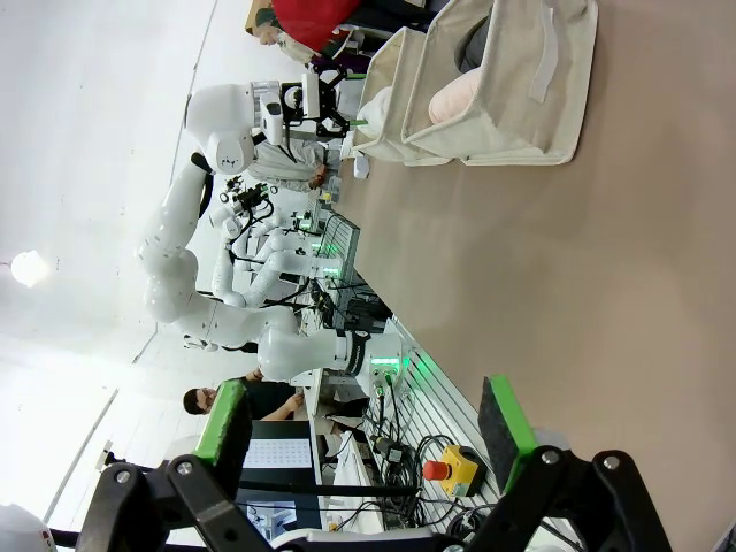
[request] distance camera point x=407, y=306
Use meters. Tell me briefly.
[reply] 0.81 metres from the camera.
[request] What distance separates point x=76, y=122 from point x=719, y=395? Use meters. Answer in a sentence.
[reply] I'd say 5.62 metres.
[request] Is point x=719, y=395 further away from the camera than point x=396, y=146?
[reply] no
